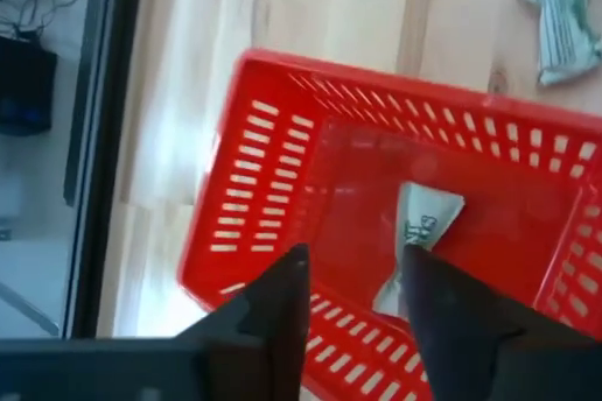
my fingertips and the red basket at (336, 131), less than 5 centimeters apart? No
